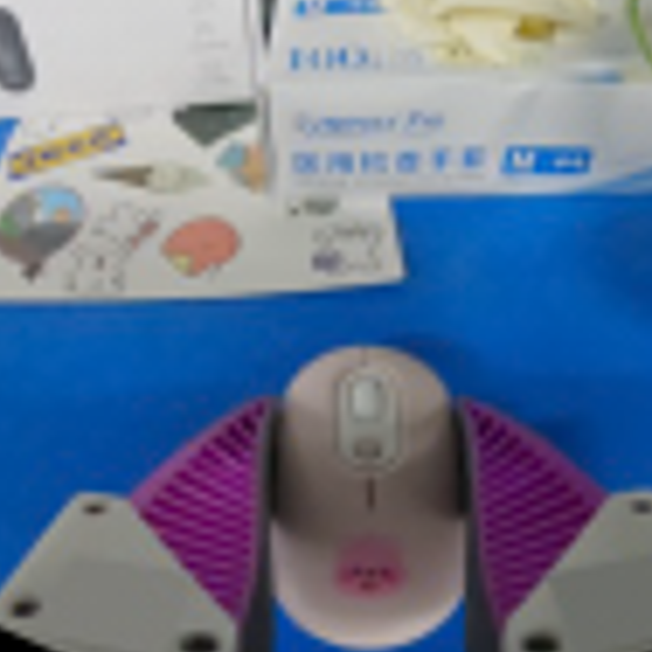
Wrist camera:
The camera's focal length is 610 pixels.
Point column 58, row 558 appears at a camera distance of 3.5 in.
The distance from point column 58, row 558 to point column 239, row 426 is 2.5 in.
Looking through the camera, point column 58, row 86 is about 11.8 in away.
From where the picture was taken, point column 599, row 273 is about 9.5 in away.
The depth of point column 613, row 523 is 3.8 in.
The direct distance between point column 613, row 523 and point column 489, row 454 works out to 1.6 in.
The z-distance from the camera to point column 489, row 454 is 5.2 in.
